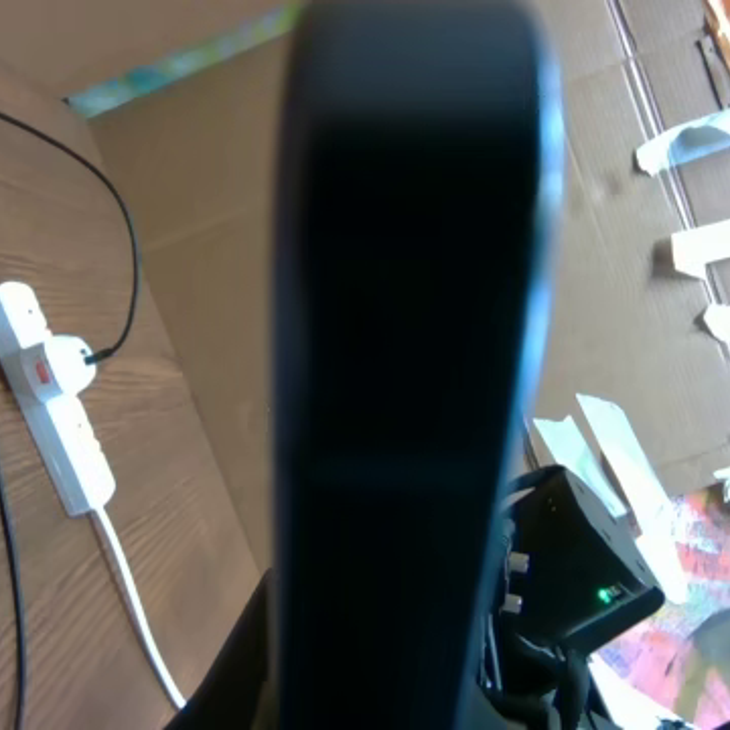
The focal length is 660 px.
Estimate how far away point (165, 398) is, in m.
0.883
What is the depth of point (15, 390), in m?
0.544
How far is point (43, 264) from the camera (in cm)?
67.9
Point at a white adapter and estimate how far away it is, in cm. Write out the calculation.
Location: (49, 368)
Edges: (13, 283), (107, 499)
Apparent size = √((107 - 13)² + (499 - 283)²) = 236 px
Real size ≈ 20.3 cm
Distance from the camera = focal length × real size / apparent size = 660 × 20.3 / 236 = 56.8 cm
